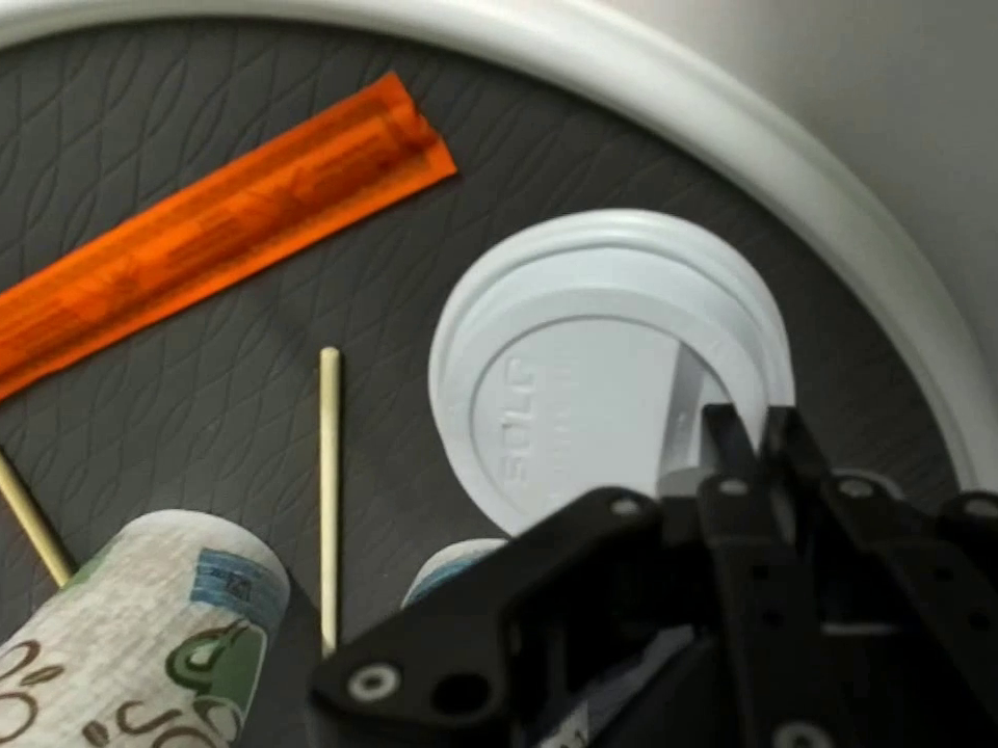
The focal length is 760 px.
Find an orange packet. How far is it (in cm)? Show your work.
Location: (361, 157)
Opposite edges: (152, 208), (199, 301)
Span in pixels = sqrt((199 - 152)**2 + (301 - 208)**2) = 104 px
True span ~ 2.8 cm
Depth = focal length * true span / span in pixels = 760 * 2.8 / 104 = 20.5 cm
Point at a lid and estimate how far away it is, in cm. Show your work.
Location: (610, 325)
Opposite edges: (433, 407), (774, 305)
Span in pixels = sqrt((774 - 433)**2 + (407 - 305)**2) = 356 px
True span ~ 8.0 cm
Depth = focal length * true span / span in pixels = 760 * 8.0 / 356 = 17.1 cm
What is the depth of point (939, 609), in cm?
9.0
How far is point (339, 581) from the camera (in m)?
0.27
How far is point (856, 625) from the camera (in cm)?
9.8
